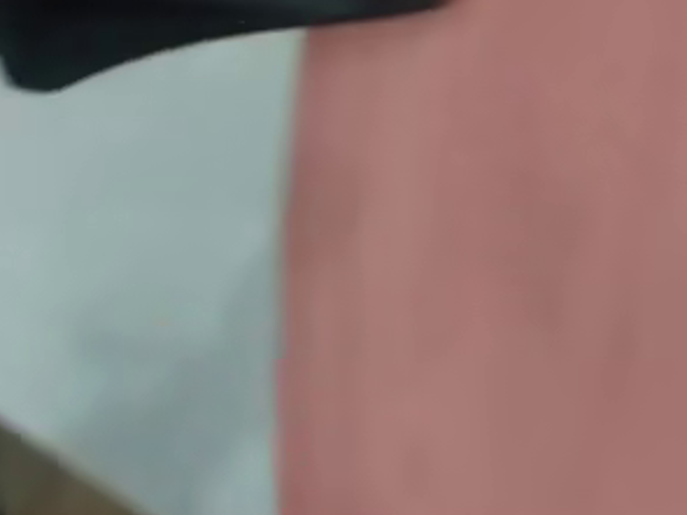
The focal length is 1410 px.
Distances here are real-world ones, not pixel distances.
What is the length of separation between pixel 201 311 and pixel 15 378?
131mm

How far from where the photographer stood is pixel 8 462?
1.65 meters

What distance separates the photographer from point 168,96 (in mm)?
590

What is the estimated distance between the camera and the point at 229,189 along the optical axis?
0.55m

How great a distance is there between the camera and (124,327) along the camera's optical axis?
57.6 centimetres

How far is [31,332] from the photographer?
24.60 inches

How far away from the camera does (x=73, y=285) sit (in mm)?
610

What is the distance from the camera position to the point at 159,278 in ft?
1.86

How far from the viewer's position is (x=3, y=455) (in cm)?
166.5

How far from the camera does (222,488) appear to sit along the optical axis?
50.7 centimetres

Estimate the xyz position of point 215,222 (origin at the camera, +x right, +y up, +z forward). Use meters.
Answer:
(-0.050, 0.014, 0.548)

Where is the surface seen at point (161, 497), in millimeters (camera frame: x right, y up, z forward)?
(-69, -91, 532)

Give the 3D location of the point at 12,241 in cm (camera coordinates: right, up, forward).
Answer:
(-15.4, 0.8, 65.3)
